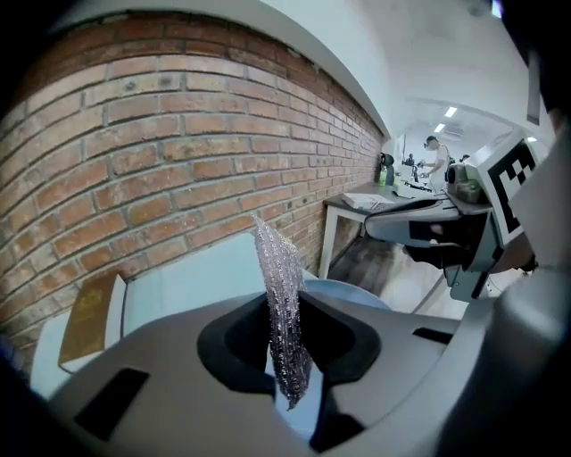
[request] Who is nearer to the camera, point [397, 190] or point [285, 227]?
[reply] Point [285, 227] is closer to the camera.
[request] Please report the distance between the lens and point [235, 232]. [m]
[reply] Around 0.430 metres.
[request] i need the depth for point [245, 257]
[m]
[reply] Looks like 0.343 metres.
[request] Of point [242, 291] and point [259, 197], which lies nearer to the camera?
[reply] Point [242, 291] is nearer the lens.
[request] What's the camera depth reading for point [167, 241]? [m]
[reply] It's about 0.287 metres away.
